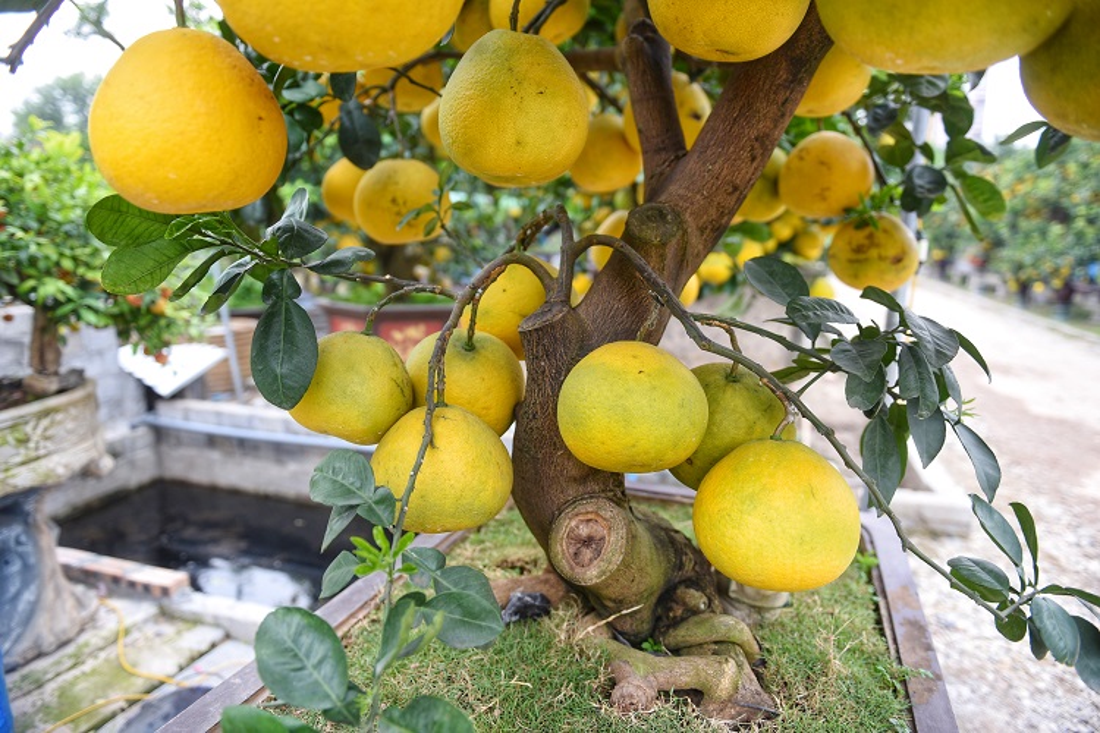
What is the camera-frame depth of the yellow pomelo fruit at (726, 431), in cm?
86.3
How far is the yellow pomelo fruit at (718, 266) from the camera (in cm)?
233.0
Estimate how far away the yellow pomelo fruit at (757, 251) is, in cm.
202.7
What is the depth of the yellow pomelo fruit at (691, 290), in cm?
146.4
